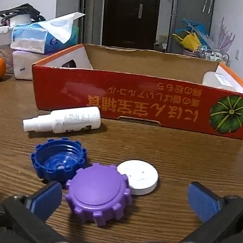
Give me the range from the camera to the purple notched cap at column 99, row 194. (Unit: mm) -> about 159 mm
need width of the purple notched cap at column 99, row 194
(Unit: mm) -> about 51 mm
